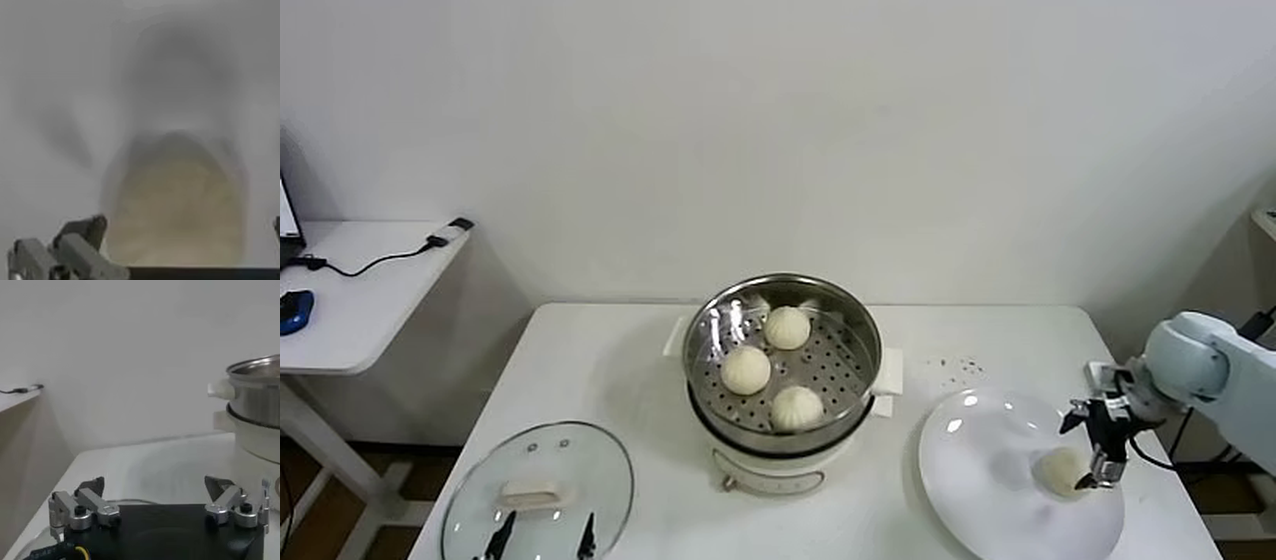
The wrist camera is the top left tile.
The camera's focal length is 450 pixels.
[INFO] the spot at [275, 11] range from camera: 274 millimeters
[INFO] the spot at [85, 72] range from camera: 276 millimeters
[INFO] the spot at [94, 45] range from camera: 276 millimeters
[INFO] the spot at [211, 68] range from camera: 276 millimeters
[INFO] the spot at [21, 161] range from camera: 277 millimeters
